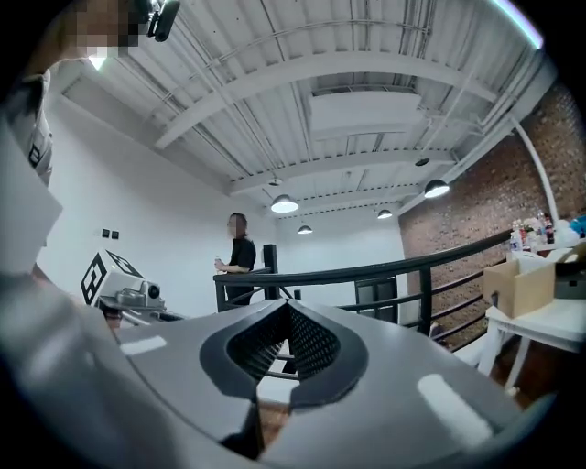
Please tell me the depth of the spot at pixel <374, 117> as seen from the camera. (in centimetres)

~132.7 centimetres

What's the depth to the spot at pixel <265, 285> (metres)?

~0.867 metres

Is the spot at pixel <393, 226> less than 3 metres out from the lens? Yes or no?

No

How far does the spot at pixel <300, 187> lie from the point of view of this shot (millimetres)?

~3842 millimetres

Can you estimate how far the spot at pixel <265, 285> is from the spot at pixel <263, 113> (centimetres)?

~215.6 centimetres

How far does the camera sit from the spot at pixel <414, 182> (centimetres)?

~358.3 centimetres

